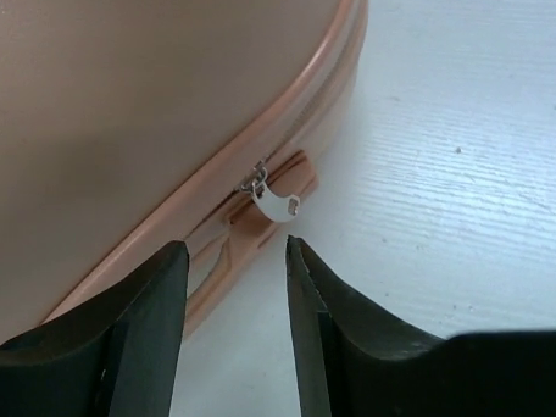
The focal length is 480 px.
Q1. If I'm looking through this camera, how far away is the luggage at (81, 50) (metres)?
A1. The depth is 0.127 m.

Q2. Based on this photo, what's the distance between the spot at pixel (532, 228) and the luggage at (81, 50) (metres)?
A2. They're about 0.232 m apart.

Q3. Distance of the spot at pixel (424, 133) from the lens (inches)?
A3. That's 10.9 in.

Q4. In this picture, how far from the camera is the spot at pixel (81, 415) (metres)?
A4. That's 0.060 m.

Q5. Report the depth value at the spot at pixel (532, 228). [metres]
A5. Roughly 0.256 m.

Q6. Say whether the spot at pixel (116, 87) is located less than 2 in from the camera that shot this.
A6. No

